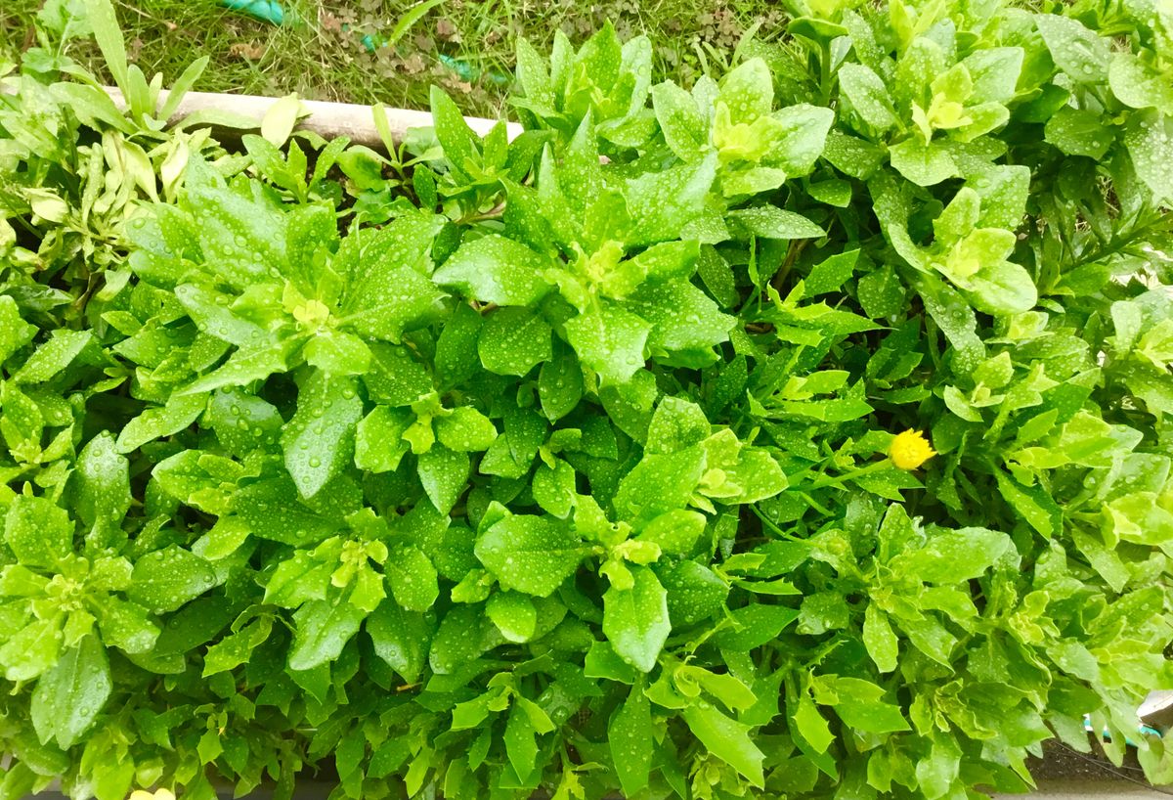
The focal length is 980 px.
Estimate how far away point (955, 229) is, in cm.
61.0
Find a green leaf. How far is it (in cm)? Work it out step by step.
Pixel: (321, 430)
Edge pixels: (304, 496), (335, 377)
Size in pixels = √((335 − 304)² + (496 − 377)²) = 123 px
Real size ≈ 6.7 cm
Depth = focal length × real size ÷ size in pixels = 980 × 6.7 ÷ 123 = 53.4 cm
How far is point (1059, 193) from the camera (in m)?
0.697
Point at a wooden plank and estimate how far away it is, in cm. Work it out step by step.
Pixel: (319, 115)
Edge pixels: (111, 98), (516, 133)
Size in pixels = √((516 − 111)² + (133 − 98)²) = 407 px
Real size ≈ 32.3 cm
Depth = focal length × real size ÷ size in pixels = 980 × 32.3 ÷ 407 = 77.8 cm
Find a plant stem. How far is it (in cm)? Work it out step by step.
Pixel: (851, 474)
Edge pixels: (807, 487), (890, 461)
Size in pixels = √((890 − 807)² + (487 − 461)²) = 87 px
Real size ≈ 5.7 cm
Depth = focal length × real size ÷ size in pixels = 980 × 5.7 ÷ 87 = 64.2 cm
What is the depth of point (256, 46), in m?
1.083
